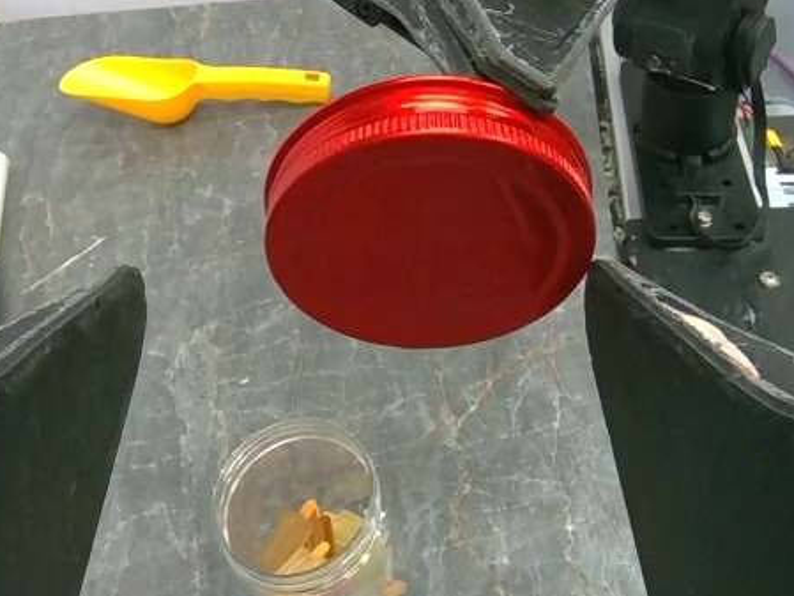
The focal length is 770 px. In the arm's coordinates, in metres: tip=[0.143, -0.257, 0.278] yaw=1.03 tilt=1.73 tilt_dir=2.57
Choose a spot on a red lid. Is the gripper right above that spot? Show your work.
Red lid: at (430, 214)
Where the gripper would land: (361, 281)
Gap right in the picture ≈ 0.016 m
Gap up in the picture ≈ -0.002 m
Picture right, in the arm's axes = (cos(yaw), sin(yaw)) = (cos(1.03), sin(1.03)) = (0.515, 0.857)
Picture up, in the arm's axes = (-sin(yaw), cos(yaw)) = (-0.857, 0.515)
Move = gap right × picture right + gap up × picture up = 0.016 × (0.515, 0.857) + (-0.002) × (-0.857, 0.515) = (0.010, 0.013) m
New position = tip + move = (0.143, -0.257) + (0.010, 0.013) = (0.153, -0.244) m
Length of the move = √(0.010² + 0.013²) = 0.016 m
Lined up (within 0.02 m)? 0.016 < 0.02, so yes
